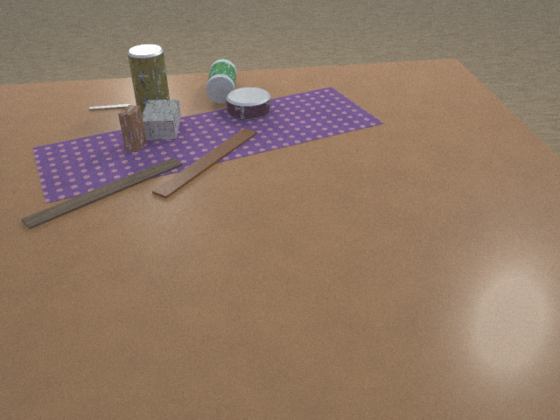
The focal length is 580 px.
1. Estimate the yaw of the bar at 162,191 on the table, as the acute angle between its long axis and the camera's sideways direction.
Approximately 58°.
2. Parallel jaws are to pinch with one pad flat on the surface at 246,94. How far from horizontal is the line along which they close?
Approximately 90°.
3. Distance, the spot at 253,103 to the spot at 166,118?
Approximately 16 centimeters.
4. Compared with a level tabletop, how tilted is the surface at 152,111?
Approximately 0°.
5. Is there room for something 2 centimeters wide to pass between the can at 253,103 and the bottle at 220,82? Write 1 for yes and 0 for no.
0
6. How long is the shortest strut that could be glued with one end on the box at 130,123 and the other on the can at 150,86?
Approximately 10 centimeters.
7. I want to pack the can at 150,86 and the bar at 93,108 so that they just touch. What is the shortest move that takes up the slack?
Approximately 2 centimeters.
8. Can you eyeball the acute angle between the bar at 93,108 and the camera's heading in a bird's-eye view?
Approximately 83°.
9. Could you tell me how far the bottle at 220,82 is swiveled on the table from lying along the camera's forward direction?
Approximately 0°.
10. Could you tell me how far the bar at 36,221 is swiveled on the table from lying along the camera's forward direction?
Approximately 48°.
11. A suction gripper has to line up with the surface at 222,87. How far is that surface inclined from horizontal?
Approximately 90°.
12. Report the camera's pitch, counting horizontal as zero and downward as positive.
Approximately 34°.
